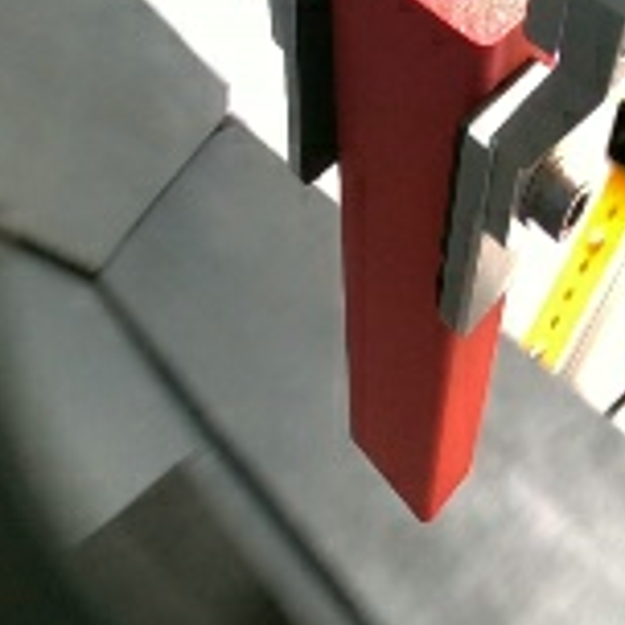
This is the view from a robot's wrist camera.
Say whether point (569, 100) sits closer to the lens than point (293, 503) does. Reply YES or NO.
YES
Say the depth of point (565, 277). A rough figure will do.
About 50cm.
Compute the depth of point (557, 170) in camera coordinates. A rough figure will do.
11cm from the camera.
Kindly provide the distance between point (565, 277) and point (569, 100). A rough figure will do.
About 43cm apart.
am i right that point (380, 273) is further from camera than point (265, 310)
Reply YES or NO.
NO
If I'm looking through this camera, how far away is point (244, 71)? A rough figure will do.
The camera is 76cm from point (244, 71).
